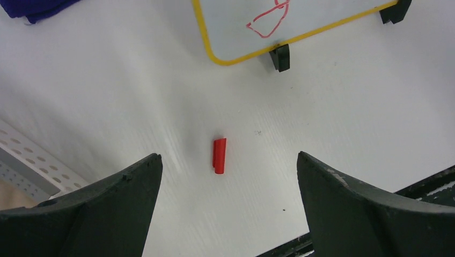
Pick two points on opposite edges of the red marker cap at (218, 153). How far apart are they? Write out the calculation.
Real span ≈ 4.2 cm
Edge pixels: (218, 174), (219, 138)
Apparent span = √((219 − 218)² + (174 − 138)²) = 36 px
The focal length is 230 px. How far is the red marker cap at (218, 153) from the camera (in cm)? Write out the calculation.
Distance from the camera = focal length × real span ÷ apparent span = 230 × 4.2 ÷ 36 = 26.8 cm
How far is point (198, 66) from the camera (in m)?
0.266
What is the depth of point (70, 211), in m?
0.065
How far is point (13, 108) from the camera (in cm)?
24.8
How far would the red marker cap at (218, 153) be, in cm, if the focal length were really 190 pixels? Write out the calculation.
Distance from the camera = focal length × real span ÷ apparent span = 190 × 4.2 ÷ 36 = 22.2 cm
